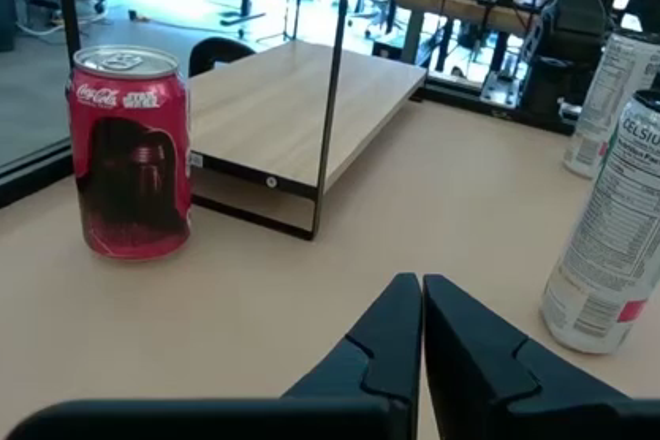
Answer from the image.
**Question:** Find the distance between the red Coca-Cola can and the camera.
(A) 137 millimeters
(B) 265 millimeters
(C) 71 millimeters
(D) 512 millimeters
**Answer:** (B)

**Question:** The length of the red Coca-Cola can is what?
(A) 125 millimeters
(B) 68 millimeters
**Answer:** (A)

